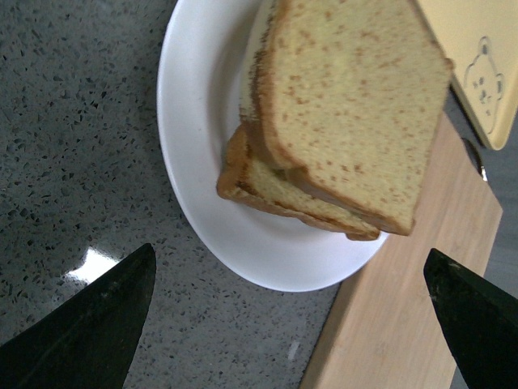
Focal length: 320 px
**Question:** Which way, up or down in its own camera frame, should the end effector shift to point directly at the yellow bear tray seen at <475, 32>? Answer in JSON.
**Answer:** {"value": "up"}

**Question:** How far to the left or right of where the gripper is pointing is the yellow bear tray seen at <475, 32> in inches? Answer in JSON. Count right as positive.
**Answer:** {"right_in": 9.1}

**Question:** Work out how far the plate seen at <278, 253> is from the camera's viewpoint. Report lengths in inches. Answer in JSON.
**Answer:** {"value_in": 7.1}

